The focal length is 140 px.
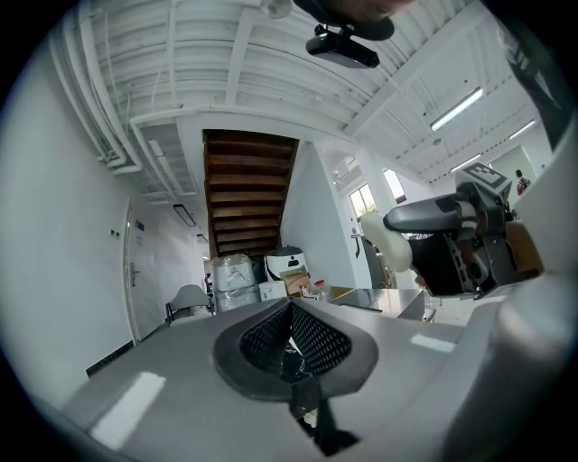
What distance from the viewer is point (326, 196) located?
5.243 ft

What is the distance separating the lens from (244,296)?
1.571 metres

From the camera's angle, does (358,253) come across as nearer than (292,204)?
Yes

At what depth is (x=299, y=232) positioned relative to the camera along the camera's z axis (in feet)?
7.281

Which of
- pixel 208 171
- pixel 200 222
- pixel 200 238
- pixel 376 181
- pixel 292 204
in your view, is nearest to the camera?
pixel 208 171

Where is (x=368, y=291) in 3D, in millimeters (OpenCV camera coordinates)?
(588, 462, 881)

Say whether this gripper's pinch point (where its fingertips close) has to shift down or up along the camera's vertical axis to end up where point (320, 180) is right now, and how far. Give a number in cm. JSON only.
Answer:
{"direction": "up", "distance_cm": 69.3}

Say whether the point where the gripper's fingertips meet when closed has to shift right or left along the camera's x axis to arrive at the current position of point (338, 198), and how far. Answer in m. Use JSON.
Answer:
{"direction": "right", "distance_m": 0.563}

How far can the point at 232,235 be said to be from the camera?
99.77 inches

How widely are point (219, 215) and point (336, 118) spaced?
239.5cm

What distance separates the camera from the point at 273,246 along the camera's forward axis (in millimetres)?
3118

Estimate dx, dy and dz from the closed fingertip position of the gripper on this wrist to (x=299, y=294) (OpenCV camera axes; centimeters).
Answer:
(9.9, 69.6, 137.9)

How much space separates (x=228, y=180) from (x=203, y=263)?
3825 millimetres

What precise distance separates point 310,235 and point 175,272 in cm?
343.7

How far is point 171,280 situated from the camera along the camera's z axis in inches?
97.37

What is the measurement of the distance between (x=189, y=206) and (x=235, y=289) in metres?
2.682

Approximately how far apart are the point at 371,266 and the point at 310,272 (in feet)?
3.003

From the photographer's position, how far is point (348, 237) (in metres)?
1.425

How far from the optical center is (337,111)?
1512mm

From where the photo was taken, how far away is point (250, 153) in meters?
1.764

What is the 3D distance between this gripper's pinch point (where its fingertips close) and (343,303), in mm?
876

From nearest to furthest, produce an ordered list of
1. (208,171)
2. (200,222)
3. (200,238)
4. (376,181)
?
(208,171)
(376,181)
(200,222)
(200,238)

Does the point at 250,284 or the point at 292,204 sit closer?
the point at 250,284

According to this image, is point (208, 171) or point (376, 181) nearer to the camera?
point (208, 171)

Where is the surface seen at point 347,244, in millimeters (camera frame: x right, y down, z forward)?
(612, 158, 1388)

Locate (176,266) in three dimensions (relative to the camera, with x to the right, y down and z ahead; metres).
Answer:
(-2.952, 0.948, 2.867)

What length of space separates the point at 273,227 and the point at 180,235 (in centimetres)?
286.8
